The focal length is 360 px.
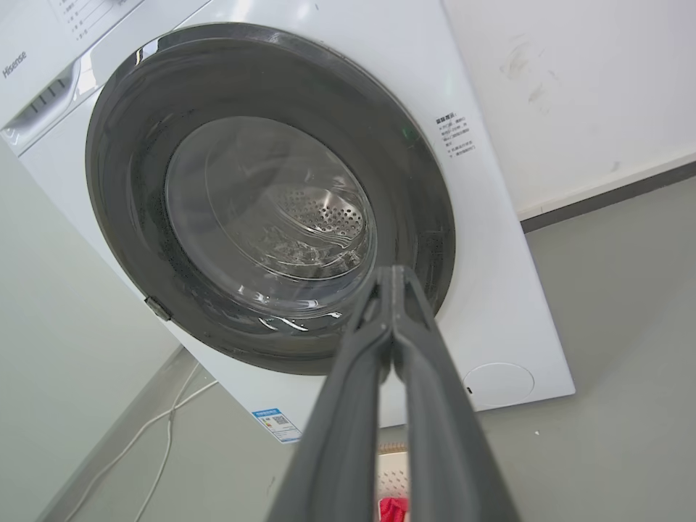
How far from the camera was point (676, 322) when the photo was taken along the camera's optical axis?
1.895 feet

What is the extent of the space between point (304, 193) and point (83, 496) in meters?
1.25

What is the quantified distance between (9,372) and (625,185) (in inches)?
70.62

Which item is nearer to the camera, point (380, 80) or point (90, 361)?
point (380, 80)

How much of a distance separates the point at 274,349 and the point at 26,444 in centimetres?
97.9

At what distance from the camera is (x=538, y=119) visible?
872 mm

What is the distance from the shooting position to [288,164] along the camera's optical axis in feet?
1.61

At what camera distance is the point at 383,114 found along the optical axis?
1.145 ft

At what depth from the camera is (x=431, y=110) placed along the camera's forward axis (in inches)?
14.68

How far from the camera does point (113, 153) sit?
0.46 meters

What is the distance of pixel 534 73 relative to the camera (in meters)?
0.82

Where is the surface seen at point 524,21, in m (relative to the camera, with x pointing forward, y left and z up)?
(0.770, -0.404, 0.555)

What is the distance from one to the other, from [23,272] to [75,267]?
140 millimetres

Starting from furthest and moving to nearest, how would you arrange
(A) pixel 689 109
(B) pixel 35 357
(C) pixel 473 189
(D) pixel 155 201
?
(B) pixel 35 357 > (A) pixel 689 109 > (D) pixel 155 201 > (C) pixel 473 189

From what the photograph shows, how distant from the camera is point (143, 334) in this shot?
1399 millimetres

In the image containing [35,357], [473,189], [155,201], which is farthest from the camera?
[35,357]

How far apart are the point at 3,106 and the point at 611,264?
1119 mm

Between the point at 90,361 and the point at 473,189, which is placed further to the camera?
the point at 90,361

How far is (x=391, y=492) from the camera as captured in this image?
55.5cm

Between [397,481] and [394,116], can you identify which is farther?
[397,481]

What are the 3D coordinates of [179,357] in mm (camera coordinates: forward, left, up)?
(1484, 663, -379)

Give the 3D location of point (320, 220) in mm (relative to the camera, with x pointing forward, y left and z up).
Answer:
(546, 41, 61)

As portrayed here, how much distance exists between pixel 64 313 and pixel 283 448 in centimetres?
87.6
